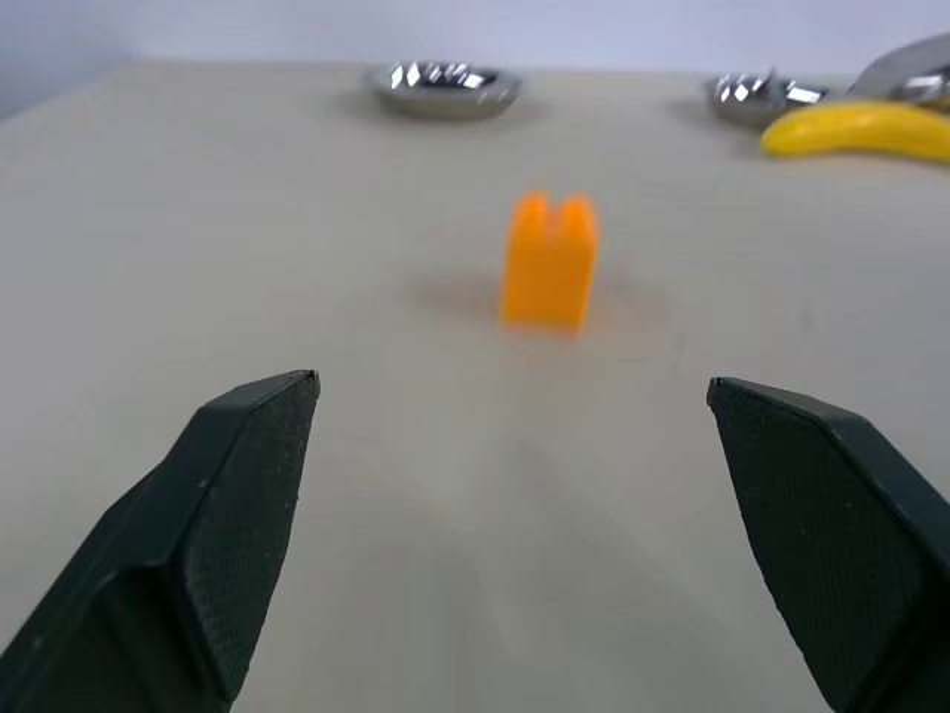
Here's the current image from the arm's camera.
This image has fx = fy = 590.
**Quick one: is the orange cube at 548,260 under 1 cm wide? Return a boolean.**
False

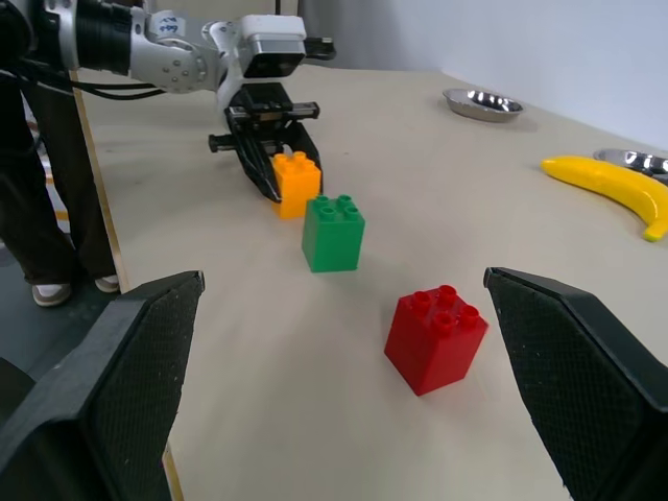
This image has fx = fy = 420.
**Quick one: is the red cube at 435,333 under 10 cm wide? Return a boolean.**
True

